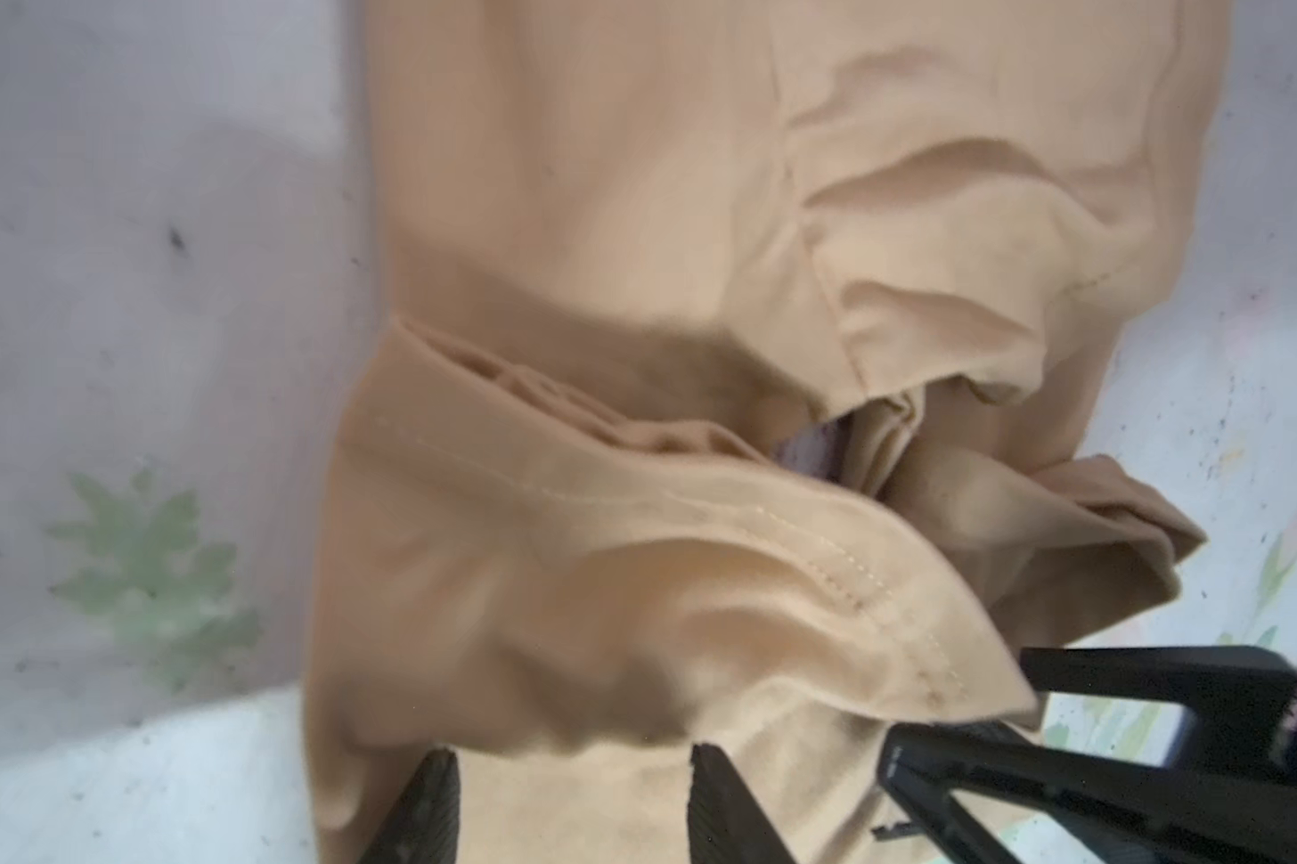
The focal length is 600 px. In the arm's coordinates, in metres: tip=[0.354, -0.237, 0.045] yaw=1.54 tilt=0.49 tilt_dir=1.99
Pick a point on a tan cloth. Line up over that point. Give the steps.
Tan cloth: pixel (786, 181)
Going straight down, the gripper lands at: (559, 770)
Error right in the image ≈ 0.038 m
Error up in the image ≈ 0.086 m
Image right, in the arm's axes = (cos(yaw), sin(yaw)) = (cos(1.54), sin(1.54)) = (0.031, 1.000)
Image up, in the arm's axes = (-sin(yaw), cos(yaw)) = (-1.000, 0.031)
Move = error right * image right + error up * image up = 0.038 * (0.031, 1.000) + 0.086 * (-1.000, 0.031) = (-0.085, 0.041) m
Target = tip + move = (0.354, -0.237) + (-0.085, 0.041) = (0.269, -0.196) m
Length of the move = sqrt((-0.085)^2 + 0.041^2) = 0.094 m
Lined up to begin with (within 0.02 m)? 0.094 >= 0.02, so no
